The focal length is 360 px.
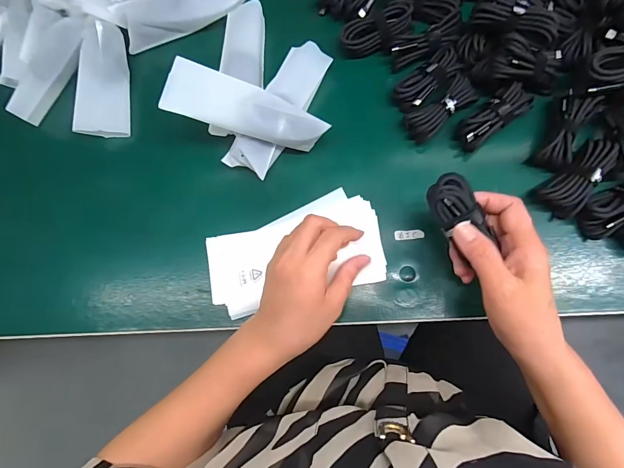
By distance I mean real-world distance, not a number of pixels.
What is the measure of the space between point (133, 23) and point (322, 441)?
46.9 centimetres

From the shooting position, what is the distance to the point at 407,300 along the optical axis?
0.353 meters

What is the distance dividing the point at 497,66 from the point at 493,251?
0.193m

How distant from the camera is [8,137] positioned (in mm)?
577

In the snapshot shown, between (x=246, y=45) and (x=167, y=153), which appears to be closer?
(x=246, y=45)

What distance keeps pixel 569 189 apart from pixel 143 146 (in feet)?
2.280

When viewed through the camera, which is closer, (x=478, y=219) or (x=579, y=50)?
(x=478, y=219)

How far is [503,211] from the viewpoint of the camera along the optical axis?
11.33 inches

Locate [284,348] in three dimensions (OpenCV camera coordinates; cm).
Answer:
(-2.3, 9.6, 29.9)

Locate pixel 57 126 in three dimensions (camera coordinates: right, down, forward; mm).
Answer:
(-333, -141, 465)

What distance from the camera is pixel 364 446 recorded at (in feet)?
0.728

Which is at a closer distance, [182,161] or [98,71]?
[98,71]

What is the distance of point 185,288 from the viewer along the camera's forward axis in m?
0.381

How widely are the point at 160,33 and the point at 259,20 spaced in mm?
122

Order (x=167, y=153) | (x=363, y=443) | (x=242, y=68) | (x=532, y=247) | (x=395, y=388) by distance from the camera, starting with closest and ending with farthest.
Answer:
(x=363, y=443) → (x=532, y=247) → (x=395, y=388) → (x=242, y=68) → (x=167, y=153)

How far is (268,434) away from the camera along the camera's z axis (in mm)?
255

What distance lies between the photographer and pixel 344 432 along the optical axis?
239mm

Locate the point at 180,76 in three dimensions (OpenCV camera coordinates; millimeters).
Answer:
(-121, -146, 329)

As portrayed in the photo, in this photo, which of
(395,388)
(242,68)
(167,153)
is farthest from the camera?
(167,153)

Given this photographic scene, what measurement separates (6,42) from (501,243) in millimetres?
589

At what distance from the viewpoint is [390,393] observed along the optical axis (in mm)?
342

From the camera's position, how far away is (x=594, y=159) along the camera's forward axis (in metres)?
0.327

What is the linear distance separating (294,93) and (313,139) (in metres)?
0.061
